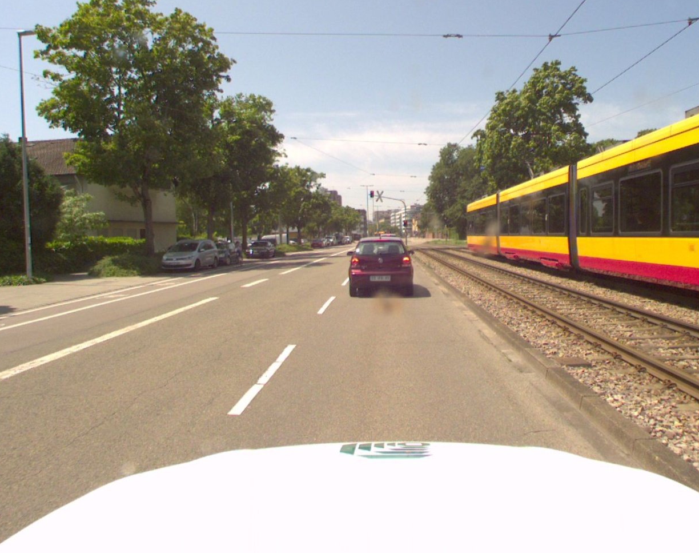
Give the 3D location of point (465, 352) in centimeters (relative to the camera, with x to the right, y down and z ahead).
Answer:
(150, 95, 713)

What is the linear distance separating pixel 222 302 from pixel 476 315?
6.05 meters

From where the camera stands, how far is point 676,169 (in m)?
9.69

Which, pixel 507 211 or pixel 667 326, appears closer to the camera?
pixel 667 326

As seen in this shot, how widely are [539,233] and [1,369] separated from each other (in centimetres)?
1647

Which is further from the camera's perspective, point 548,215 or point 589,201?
point 548,215

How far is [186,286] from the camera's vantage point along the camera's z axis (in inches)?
774

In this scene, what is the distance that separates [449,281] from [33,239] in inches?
778

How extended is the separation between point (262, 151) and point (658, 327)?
37.9 metres

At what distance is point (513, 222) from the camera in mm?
23510

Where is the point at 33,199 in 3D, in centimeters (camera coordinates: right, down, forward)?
(-1409, -345, 2537)

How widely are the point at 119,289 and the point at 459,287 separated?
518 inches

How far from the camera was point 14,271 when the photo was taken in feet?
82.8

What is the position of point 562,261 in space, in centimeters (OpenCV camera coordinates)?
(679, -50, 1733)

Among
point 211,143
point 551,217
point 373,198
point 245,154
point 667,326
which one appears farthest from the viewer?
point 373,198

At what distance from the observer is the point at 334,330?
921 cm

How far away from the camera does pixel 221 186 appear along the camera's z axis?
131 ft

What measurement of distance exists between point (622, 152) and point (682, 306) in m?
3.74

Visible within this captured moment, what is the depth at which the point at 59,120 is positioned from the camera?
28.9 m

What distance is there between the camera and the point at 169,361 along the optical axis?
7.20m

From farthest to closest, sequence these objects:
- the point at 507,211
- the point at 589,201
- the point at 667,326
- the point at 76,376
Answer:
1. the point at 507,211
2. the point at 589,201
3. the point at 667,326
4. the point at 76,376

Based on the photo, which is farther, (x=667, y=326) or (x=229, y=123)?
(x=229, y=123)

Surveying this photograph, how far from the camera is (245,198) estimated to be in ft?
166
